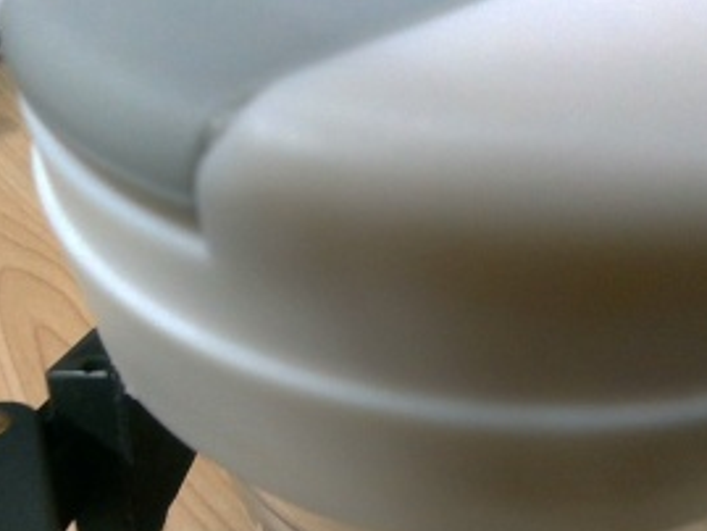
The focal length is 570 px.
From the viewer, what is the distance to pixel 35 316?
201 millimetres

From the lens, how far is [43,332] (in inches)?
7.70

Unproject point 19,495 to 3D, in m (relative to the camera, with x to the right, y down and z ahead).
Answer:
(-0.033, 0.023, 0.057)

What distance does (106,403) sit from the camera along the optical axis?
73mm

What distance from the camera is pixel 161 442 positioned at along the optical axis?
0.264 feet

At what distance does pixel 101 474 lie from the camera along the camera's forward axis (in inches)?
2.96

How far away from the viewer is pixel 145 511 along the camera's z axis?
0.257 ft

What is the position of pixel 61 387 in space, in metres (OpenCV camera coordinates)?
(-0.037, 0.015, 0.073)

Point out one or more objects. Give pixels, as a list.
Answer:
- white lid [500,219]

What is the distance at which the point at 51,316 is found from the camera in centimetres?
20.0

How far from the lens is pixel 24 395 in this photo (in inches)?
6.99
